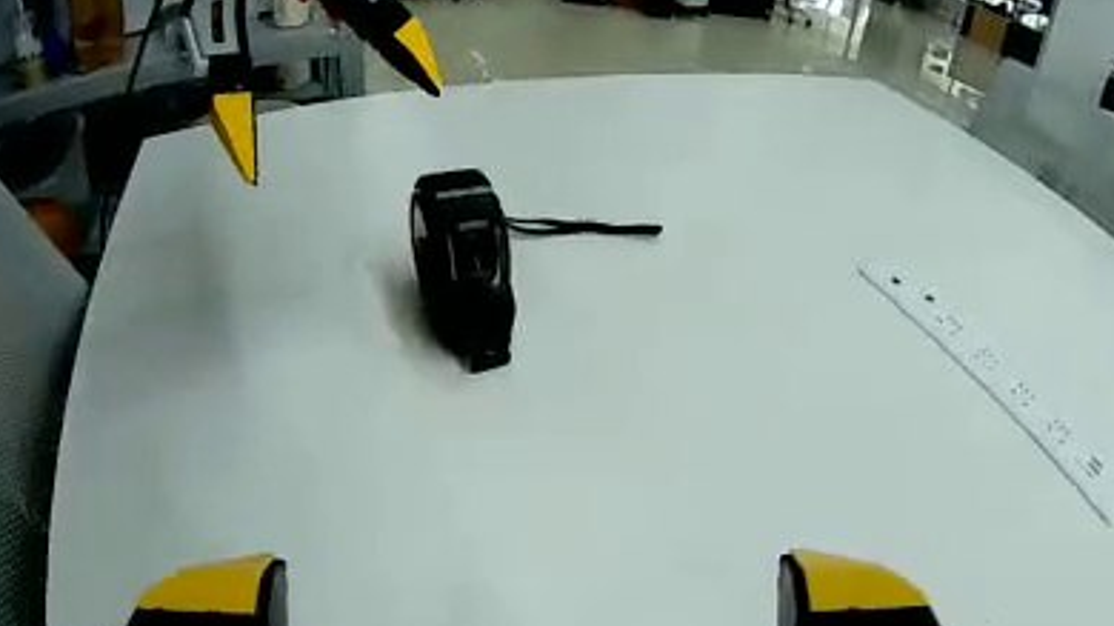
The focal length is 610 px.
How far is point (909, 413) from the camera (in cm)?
32.2
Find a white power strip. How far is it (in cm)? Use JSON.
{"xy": [918, 301], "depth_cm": 41.6}
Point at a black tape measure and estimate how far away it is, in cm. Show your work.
Location: (455, 215)
Edges: (453, 173), (473, 369)
Span in pixels = sqrt((473 - 453)^2 + (369 - 173)^2) = 197 px
True span: about 10.9 cm
Distance = focal length * true span / span in pixels = 610 * 10.9 / 197 = 33.8 cm
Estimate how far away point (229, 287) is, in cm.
37.2
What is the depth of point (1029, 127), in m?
0.747
